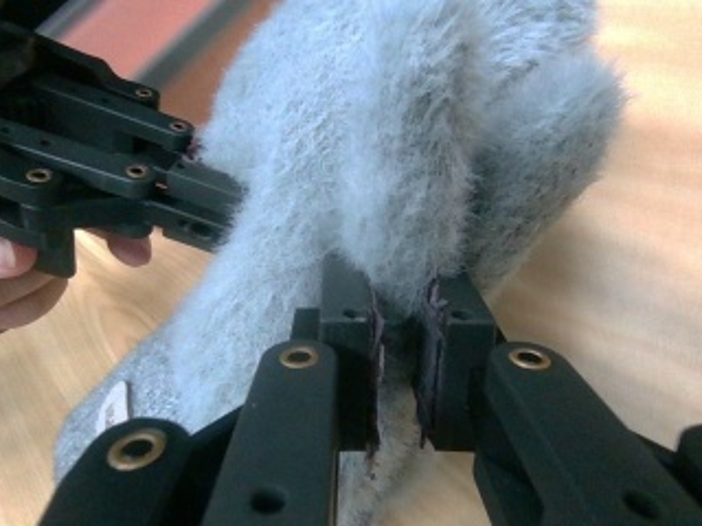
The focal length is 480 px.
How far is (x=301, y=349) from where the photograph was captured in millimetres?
73

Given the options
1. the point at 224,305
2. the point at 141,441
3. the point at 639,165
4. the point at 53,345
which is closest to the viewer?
the point at 141,441

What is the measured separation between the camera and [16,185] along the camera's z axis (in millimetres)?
119

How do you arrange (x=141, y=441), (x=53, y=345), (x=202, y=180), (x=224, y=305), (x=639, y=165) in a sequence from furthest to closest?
(x=53, y=345), (x=639, y=165), (x=202, y=180), (x=224, y=305), (x=141, y=441)

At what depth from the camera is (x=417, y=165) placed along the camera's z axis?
0.286ft

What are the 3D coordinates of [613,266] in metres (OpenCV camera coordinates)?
(0.104, 0.001, 0.190)

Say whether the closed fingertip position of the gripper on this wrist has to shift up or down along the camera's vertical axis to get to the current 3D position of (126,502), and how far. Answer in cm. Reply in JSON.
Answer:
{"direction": "down", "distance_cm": 1.8}

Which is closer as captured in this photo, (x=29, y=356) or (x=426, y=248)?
(x=426, y=248)

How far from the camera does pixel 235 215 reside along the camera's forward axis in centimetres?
14.1

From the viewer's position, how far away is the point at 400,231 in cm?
9.1

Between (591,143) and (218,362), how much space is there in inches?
4.00

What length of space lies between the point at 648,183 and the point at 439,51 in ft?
0.54

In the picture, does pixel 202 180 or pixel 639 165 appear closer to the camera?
pixel 202 180

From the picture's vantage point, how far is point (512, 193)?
0.10 metres

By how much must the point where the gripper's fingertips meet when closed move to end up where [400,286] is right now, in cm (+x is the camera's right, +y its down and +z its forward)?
(0.4, -0.2, -1.9)

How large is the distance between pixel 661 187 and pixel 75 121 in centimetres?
22.6

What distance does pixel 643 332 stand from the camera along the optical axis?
17.3cm

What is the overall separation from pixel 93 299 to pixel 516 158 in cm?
28.9

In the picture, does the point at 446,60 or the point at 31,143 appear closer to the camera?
the point at 446,60

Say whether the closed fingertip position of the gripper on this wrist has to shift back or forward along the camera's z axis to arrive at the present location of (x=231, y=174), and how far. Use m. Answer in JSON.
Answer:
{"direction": "forward", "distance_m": 0.036}

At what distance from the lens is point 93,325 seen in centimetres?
28.8

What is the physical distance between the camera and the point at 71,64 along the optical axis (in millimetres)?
162

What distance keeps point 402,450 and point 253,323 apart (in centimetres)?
4.5

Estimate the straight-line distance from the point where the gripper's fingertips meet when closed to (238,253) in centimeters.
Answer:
3.4

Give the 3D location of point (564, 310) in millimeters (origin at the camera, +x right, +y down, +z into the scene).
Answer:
(84, 18, 188)

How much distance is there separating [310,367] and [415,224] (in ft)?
0.12

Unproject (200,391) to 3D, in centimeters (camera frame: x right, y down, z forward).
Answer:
(-4.2, 3.6, 13.3)
